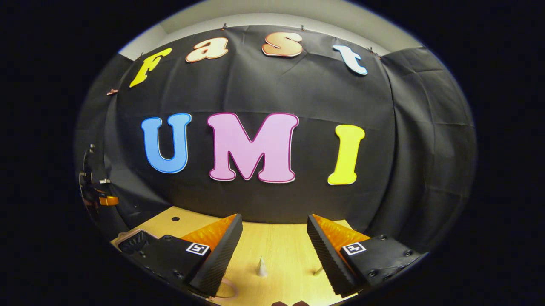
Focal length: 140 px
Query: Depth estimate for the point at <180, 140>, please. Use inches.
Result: 20.1in
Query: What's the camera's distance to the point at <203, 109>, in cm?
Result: 49.7cm
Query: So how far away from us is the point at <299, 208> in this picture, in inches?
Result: 24.4in
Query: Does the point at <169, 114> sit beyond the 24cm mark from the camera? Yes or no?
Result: yes
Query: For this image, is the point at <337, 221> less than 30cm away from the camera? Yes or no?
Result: no
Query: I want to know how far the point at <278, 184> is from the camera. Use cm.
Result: 57.9cm
